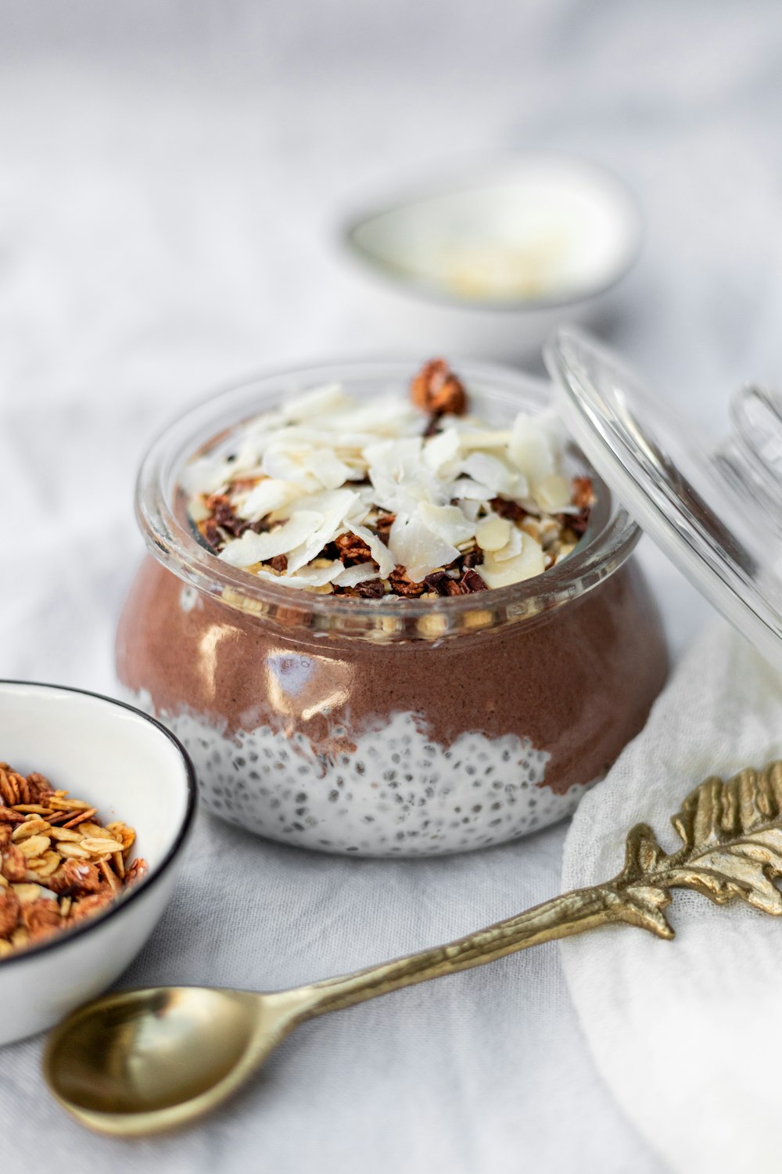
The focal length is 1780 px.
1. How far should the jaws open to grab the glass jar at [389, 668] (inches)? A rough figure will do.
approximately 3 in
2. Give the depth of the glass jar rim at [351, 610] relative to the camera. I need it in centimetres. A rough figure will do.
approximately 26 cm
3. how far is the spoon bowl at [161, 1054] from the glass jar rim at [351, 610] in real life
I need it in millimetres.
approximately 69 mm
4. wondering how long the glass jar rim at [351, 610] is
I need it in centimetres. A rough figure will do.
approximately 8 cm
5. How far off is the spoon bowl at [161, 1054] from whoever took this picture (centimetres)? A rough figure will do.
approximately 25 cm
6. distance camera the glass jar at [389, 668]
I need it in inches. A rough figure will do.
approximately 11 in
